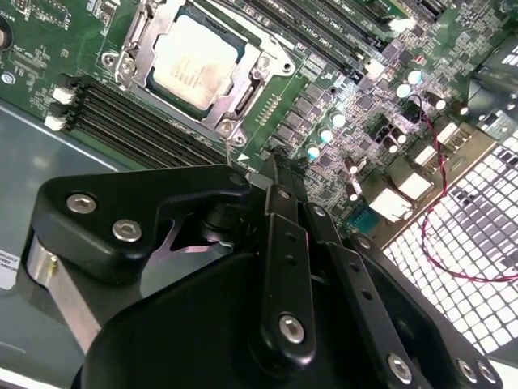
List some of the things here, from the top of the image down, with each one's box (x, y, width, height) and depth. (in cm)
black memory slot: [245, 0, 118, 80], 18.7 cm
green motherboard: [0, 0, 512, 233], 18.2 cm
metal CPU socket bracket: [101, 0, 194, 147], 18.7 cm

